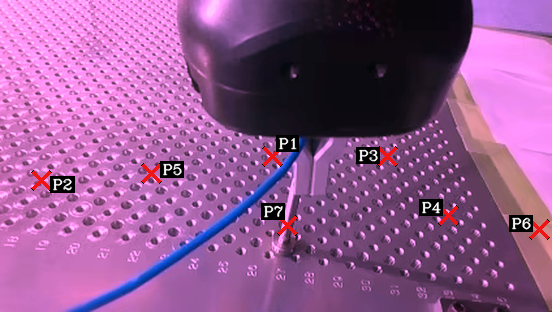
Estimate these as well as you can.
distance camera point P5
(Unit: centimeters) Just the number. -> 32.9
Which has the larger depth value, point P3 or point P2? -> point P3
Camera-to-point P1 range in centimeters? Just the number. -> 37.0
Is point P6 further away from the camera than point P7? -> Yes
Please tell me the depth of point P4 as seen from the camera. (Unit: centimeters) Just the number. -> 34.6
